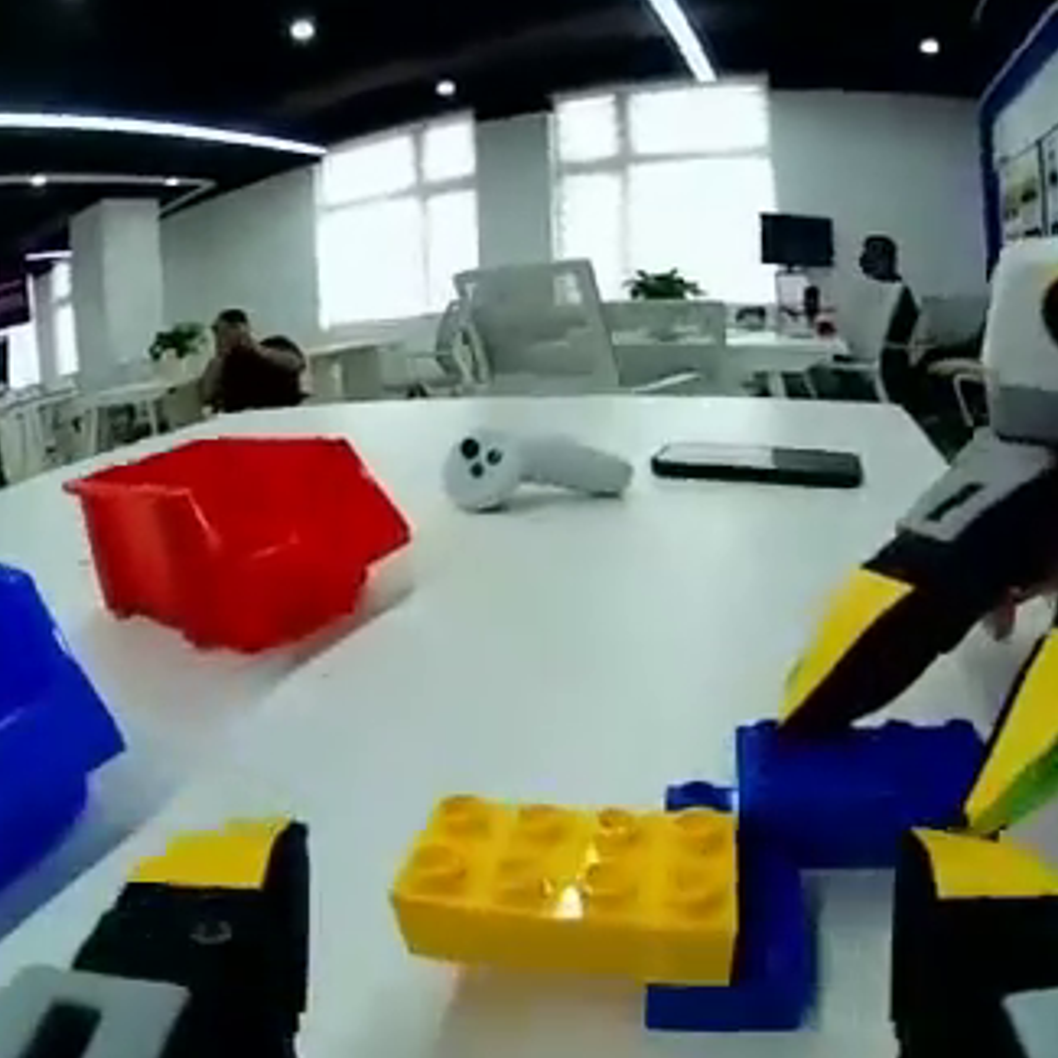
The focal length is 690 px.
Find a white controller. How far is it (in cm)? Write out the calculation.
Location: (489, 463)
Edge pixels: (444, 470), (629, 470)
Size in the image = 629 - 444 = 185 px
Real size: about 13.0 cm
Distance = focal length * real size / size in the image = 690 * 13.0 / 185 = 48.5 cm
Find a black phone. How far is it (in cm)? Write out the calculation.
Location: (695, 463)
Edge pixels: (652, 457), (860, 471)
Size in the image = sqrt((860 - 652)^2 + (471 - 457)^2) = 208 px
Real size: about 16.5 cm
Distance = focal length * real size / size in the image = 690 * 16.5 / 208 = 54.7 cm
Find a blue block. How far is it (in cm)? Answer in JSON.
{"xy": [831, 799], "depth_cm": 12.9}
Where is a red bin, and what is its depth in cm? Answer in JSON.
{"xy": [265, 522], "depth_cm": 37.5}
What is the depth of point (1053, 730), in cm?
10.4
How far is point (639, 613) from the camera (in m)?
0.314
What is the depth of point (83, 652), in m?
0.280
